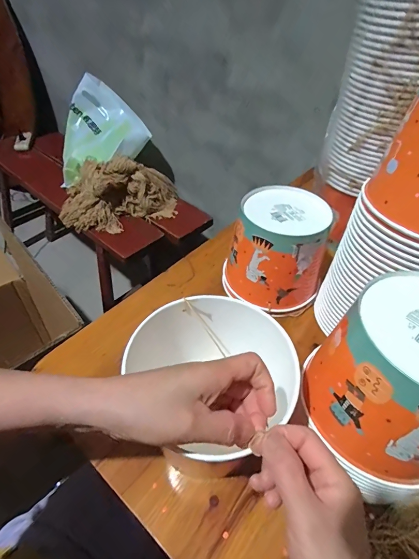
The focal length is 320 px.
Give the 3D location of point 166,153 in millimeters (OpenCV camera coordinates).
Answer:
(-154, -450, 1141)

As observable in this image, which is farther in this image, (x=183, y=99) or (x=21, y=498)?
(x=183, y=99)

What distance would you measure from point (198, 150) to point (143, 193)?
27.2cm

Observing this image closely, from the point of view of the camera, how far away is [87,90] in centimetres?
106.6

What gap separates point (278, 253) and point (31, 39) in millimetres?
1503

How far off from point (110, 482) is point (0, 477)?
0.369 m

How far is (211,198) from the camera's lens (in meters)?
1.159

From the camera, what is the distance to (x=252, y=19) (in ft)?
2.630

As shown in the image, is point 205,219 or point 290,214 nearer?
point 290,214

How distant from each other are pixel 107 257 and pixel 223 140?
0.534m

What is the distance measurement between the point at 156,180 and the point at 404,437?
36.57 inches

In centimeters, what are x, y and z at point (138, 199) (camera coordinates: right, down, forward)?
(-22.2, -25.1, 100.3)

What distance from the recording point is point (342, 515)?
0.199 m

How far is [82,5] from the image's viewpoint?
1282 millimetres

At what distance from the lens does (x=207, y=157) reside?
1.104 m

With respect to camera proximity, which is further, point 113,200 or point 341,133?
point 113,200

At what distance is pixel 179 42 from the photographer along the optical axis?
0.906 metres

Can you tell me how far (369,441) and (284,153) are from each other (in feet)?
2.849

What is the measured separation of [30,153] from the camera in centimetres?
151.8

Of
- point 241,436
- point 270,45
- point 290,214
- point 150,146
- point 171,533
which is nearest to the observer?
point 241,436

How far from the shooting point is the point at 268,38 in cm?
81.1

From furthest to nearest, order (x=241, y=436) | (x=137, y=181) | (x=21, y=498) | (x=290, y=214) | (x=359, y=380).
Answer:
(x=137, y=181)
(x=21, y=498)
(x=290, y=214)
(x=359, y=380)
(x=241, y=436)

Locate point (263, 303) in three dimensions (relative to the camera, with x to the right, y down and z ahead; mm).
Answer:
(84, 36, 493)
